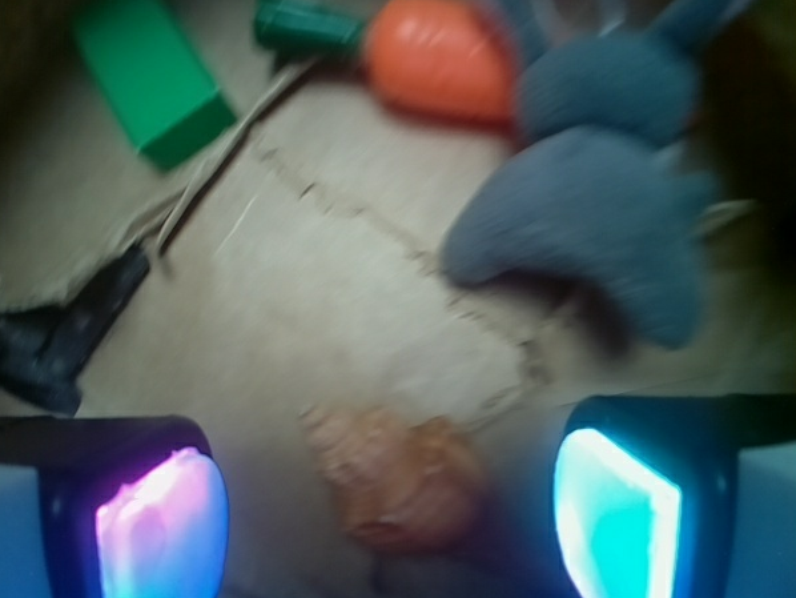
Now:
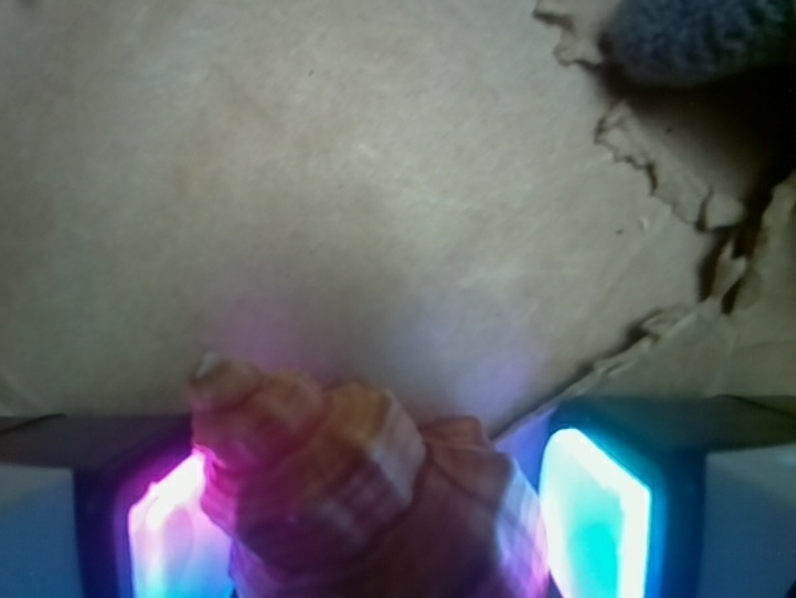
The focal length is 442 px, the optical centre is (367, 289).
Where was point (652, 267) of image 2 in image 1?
[493, 367]
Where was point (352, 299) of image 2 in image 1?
[338, 404]
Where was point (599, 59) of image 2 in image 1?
[442, 269]
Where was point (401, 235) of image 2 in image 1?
[358, 369]
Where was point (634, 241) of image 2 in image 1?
[479, 356]
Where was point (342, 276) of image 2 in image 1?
[332, 393]
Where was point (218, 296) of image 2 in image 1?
[274, 410]
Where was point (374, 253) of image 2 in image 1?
[347, 380]
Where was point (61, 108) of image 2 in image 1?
[194, 329]
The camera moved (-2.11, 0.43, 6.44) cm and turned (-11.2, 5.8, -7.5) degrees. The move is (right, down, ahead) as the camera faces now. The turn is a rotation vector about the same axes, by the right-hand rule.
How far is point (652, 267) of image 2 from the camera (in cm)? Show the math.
Match in image 1: (493, 367)
Lens distortion: too large to triangulate
Depth: about 6.3 cm
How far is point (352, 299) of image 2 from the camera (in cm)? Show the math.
Match in image 1: (338, 404)
Lens distortion: small
Without the rotation = (338, 404) rotated by (11.2, -5.8, 7.5) degrees = (285, 309)
Disparity in x = 285 - 352 = -67 px
Pixels from centre = 285 - 367 = -82 px
Depth = (focal length * move right - pixels from centre * move ahead) / disparity = (442 * (-2.11) - (-82) * 6.44) / (-67) = (-932.62 - (-528.08)) / (-67) = -404.54 / (-67) = 6.0 cm
